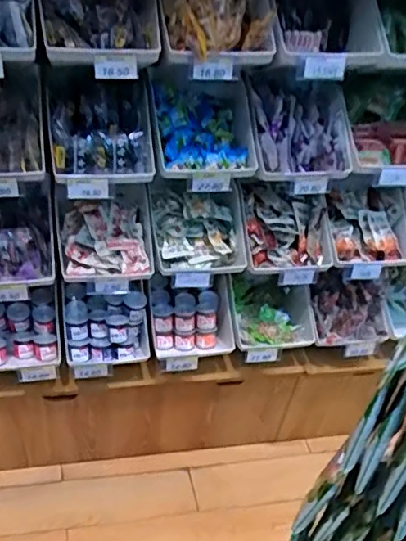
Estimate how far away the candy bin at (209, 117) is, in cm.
120.6
